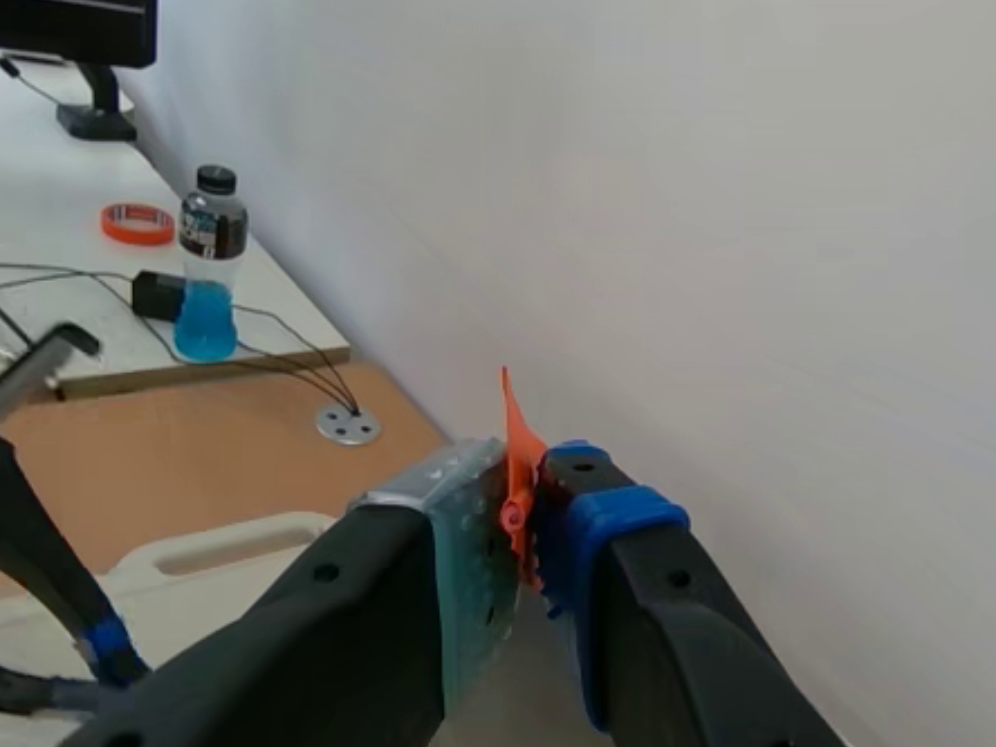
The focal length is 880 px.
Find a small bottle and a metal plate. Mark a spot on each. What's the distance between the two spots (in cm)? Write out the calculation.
Small bottle: pixel (214, 214), depth: about 92.5 cm
Metal plate: pixel (344, 427), depth: about 102.3 cm
Offset in the image plane: about 24.9 cm
Depth offset = 102.3 - 92.5 = 9.8 cm
Total distance = sqrt(offset in the image plane^2 + depth offset^2) = sqrt(24.9^2 + 9.8^2) = 26.8 cm
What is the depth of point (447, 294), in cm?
101.3
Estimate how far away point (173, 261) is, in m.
1.167
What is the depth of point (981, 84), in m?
0.561
